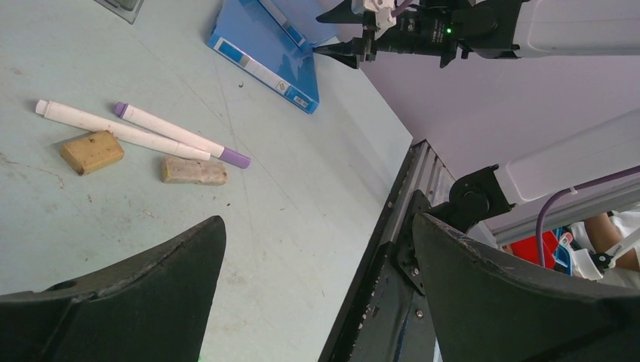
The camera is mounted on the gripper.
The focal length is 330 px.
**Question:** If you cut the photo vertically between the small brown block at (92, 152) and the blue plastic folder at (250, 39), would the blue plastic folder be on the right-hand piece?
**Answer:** yes

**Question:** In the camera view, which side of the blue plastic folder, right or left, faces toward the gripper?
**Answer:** right

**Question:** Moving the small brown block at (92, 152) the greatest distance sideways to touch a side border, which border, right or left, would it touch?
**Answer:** right

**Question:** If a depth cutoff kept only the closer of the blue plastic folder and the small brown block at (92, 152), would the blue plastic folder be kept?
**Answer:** no

